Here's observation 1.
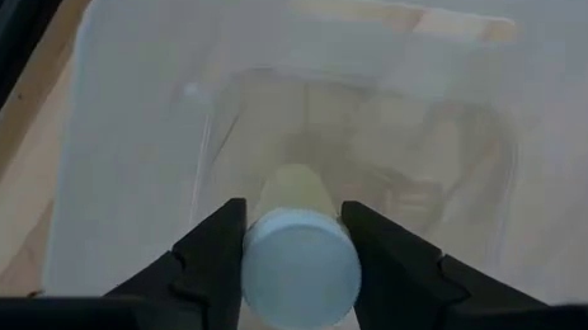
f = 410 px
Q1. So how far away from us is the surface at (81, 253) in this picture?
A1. approx. 16.7cm

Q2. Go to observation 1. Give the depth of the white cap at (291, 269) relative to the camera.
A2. approx. 8.6cm

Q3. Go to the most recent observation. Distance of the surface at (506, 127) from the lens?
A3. approx. 15.7cm

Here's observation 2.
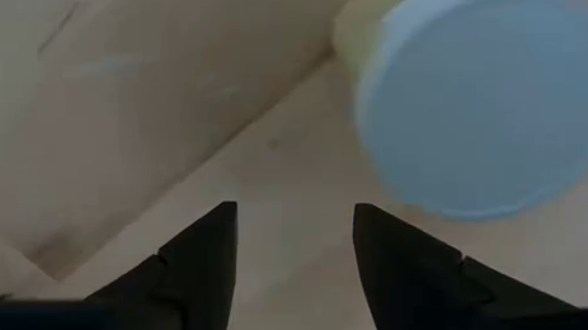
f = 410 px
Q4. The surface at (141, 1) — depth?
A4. approx. 9.9cm

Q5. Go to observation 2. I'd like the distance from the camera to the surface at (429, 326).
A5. approx. 6.9cm

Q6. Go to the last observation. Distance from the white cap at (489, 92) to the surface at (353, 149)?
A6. approx. 6.9cm

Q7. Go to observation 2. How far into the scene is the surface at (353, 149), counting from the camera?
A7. approx. 11.9cm

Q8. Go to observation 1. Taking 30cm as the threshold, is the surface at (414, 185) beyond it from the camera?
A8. no

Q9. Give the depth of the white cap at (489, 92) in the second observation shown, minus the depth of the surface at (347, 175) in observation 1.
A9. -11.0cm

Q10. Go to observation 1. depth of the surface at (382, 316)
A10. approx. 8.0cm

